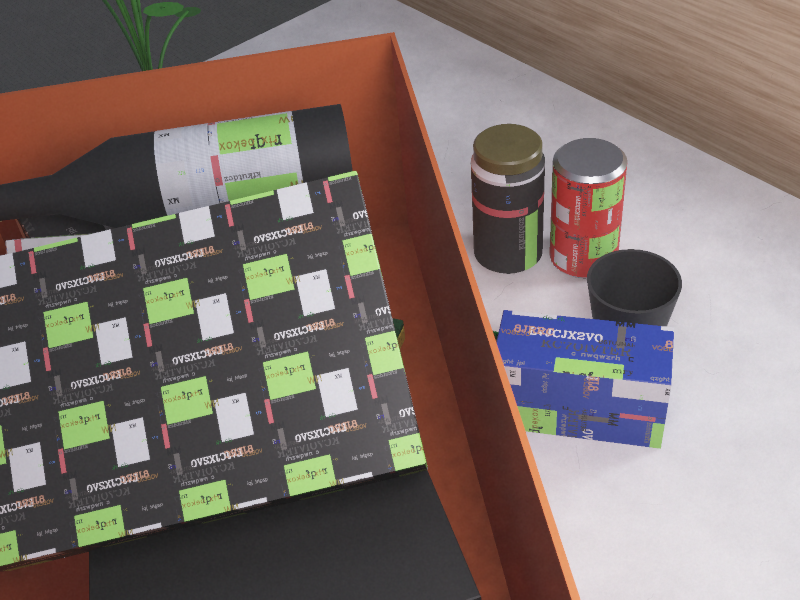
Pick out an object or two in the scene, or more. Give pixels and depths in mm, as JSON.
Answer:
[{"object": "box", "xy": [588, 376], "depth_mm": 787}, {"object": "cup", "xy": [633, 287], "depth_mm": 909}]

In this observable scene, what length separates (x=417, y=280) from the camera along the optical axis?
0.99 metres

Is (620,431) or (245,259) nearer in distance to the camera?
(245,259)

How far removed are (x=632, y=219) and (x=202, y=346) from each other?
546 mm

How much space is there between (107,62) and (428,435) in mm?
2069

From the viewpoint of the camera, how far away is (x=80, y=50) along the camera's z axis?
2.68 meters

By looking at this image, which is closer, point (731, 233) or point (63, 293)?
point (63, 293)

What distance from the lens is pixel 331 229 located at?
2.136 feet

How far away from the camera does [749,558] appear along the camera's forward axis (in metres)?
0.75

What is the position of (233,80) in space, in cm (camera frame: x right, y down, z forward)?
(-14.8, -19.5, 90.6)

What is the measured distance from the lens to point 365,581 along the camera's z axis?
1.957 ft

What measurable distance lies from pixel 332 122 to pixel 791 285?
0.46 metres

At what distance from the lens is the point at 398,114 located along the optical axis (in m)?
0.95

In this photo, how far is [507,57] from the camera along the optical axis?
127.0cm

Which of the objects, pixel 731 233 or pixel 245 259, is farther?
pixel 731 233

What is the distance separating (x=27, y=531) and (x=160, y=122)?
0.43 meters

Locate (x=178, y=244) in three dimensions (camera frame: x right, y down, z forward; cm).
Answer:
(-14.2, -3.6, 65.4)

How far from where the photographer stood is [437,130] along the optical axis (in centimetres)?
117.1
